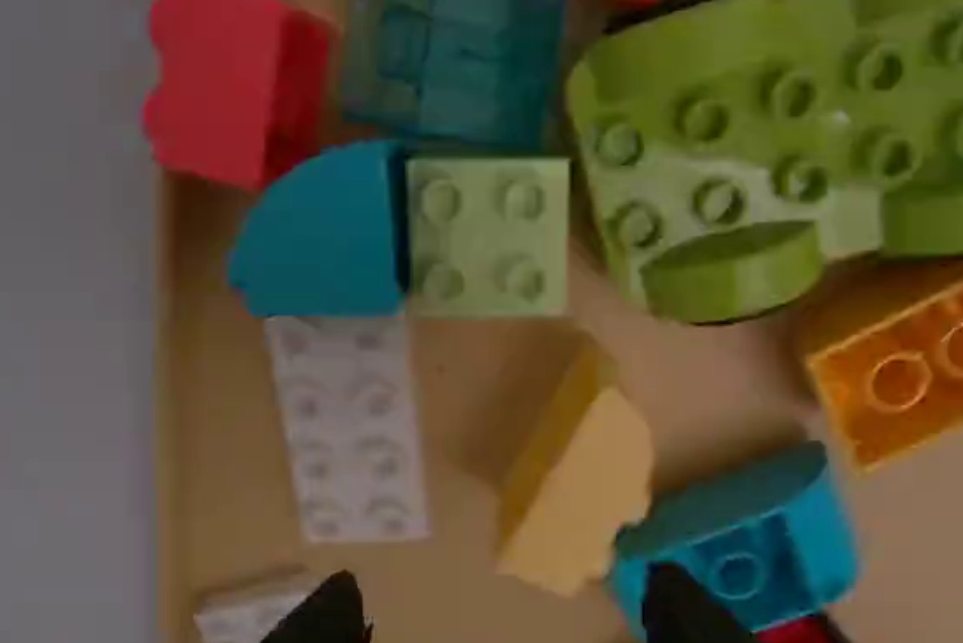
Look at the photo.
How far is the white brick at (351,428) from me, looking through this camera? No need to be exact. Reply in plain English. Somewhere near 17 centimeters.
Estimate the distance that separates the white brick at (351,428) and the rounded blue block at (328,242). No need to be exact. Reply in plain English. About 5 centimeters, straight-line.
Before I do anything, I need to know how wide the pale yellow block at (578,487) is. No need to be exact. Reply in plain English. Roughly 3 centimeters.
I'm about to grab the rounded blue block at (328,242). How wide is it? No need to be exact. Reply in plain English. My estimate is 3 centimeters.
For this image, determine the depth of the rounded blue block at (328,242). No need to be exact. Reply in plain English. Depth: 13 centimeters.
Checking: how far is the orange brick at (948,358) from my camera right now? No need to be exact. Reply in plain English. I'd say 14 centimeters.
